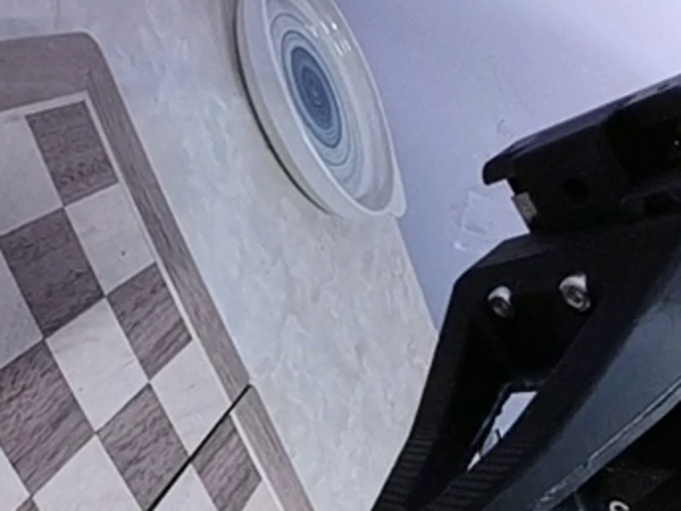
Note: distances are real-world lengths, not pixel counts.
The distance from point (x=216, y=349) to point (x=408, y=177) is 0.435 m.
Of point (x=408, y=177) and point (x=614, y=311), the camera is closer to point (x=614, y=311).
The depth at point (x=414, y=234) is 0.668 m.
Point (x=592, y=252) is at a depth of 0.119 m.
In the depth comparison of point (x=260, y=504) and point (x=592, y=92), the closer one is point (x=260, y=504).
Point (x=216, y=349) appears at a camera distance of 0.247 m.
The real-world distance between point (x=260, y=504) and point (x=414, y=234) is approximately 0.451 m.
